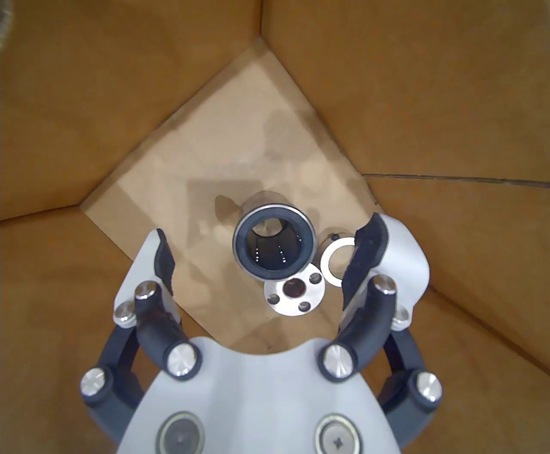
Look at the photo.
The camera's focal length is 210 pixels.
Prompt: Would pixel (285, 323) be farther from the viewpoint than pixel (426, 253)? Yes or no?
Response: Yes

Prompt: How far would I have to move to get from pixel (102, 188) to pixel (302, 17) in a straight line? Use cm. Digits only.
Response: 19.8

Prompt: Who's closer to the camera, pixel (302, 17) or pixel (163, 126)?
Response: pixel (302, 17)

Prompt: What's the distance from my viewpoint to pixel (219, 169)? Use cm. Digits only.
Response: 17.7

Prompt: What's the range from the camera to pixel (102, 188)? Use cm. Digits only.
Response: 17.6

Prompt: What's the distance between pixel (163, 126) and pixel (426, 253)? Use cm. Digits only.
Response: 25.0

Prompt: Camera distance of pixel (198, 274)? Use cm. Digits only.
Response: 20.1

